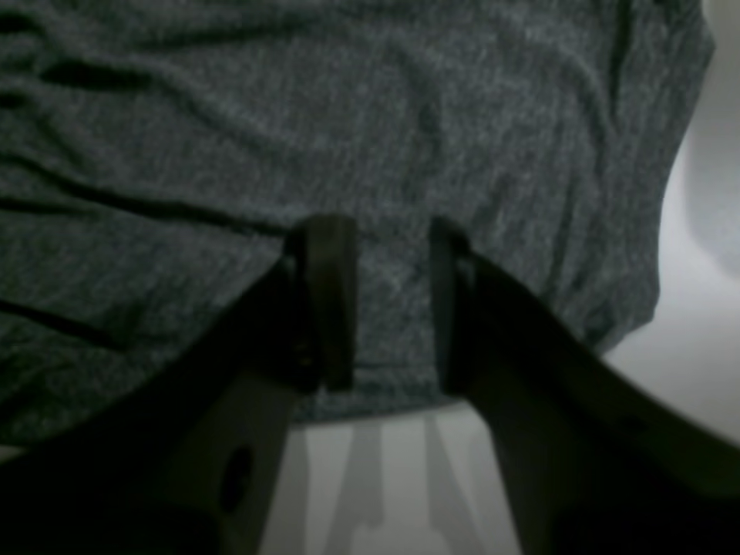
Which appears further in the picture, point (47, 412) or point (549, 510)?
point (47, 412)

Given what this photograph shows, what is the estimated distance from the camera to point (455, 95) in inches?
8.00

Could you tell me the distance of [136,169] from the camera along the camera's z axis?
194 millimetres

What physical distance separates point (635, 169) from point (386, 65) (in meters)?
0.13

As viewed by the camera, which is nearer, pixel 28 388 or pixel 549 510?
pixel 549 510

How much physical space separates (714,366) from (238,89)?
26.2cm

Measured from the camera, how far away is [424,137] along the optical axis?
0.659 ft

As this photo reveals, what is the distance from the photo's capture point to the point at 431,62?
20.4cm

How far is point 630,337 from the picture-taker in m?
0.19

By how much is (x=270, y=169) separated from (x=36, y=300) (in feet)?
0.36

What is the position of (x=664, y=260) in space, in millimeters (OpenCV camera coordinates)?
(144, -8, 198)

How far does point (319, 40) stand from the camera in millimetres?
203

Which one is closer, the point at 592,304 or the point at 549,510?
the point at 549,510

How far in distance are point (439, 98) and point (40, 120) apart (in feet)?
0.60

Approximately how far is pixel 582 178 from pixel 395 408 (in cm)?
14.0

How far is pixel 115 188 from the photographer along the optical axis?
0.19 m

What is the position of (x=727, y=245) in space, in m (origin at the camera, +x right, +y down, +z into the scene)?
(0.178, -0.016, 0.201)

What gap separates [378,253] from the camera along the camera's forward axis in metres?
0.19

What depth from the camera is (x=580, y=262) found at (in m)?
0.19

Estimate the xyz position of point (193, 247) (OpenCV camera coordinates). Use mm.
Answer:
(-74, -12, 181)

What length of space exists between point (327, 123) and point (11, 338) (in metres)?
0.16
